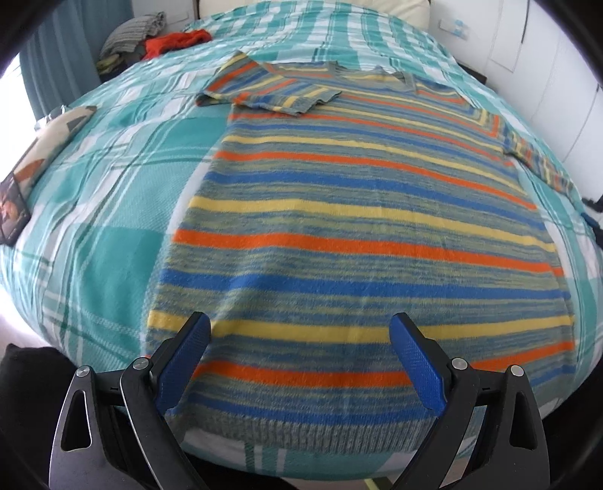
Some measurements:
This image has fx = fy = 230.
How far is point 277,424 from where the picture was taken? Close to 90 mm.
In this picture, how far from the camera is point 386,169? About 170 mm.
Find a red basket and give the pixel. No red basket in view, so I can't say.
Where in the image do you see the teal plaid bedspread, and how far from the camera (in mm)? 106,211, 154 mm
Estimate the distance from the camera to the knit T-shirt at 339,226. It's about 142 mm away.
